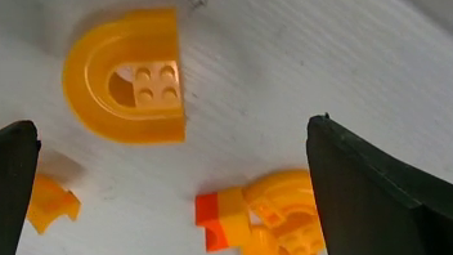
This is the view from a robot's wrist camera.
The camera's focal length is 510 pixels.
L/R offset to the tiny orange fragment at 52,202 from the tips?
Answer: 45 millimeters left
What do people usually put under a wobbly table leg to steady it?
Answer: A folded piece of paper or cardboard
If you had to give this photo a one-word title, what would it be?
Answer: Bricks
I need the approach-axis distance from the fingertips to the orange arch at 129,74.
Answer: 28 millimeters
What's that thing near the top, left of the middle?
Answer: It's an orange, arch-shaped plastic toy piece with four round studs on it.
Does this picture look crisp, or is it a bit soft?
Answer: It looks a bit soft and blurry, without much fine detail.
